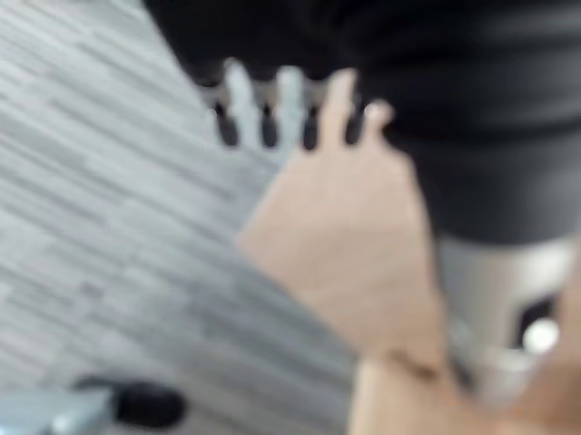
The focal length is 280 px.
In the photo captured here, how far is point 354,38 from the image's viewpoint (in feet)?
0.204

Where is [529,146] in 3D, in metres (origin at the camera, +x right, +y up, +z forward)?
(0.059, 0.023, 0.072)

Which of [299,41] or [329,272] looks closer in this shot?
[299,41]

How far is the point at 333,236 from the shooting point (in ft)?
1.227

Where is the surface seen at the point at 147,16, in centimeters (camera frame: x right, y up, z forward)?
(-39.8, 58.9, 75.8)

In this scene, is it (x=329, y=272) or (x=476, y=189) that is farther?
(x=329, y=272)

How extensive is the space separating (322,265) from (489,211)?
34.8cm

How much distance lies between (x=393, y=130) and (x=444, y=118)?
0.013 metres

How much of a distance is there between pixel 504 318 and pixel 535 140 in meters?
0.067

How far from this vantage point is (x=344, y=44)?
2.55 inches

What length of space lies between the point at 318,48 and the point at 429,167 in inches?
1.77

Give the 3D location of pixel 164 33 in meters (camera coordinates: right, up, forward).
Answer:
(-0.039, 0.060, 0.084)

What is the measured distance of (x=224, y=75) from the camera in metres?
0.108

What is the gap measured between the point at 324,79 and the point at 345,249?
0.964 ft

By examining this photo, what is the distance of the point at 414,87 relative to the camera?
62mm

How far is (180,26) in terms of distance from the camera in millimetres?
80

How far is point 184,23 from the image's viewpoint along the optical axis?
79 millimetres

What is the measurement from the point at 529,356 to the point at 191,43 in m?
0.178

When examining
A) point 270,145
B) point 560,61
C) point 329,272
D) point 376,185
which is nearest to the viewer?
point 560,61

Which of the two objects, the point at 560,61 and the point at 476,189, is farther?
the point at 476,189

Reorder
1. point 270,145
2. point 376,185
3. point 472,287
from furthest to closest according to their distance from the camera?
point 376,185 → point 270,145 → point 472,287

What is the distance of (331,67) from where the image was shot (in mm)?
88

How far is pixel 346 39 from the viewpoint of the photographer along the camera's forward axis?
6.4cm
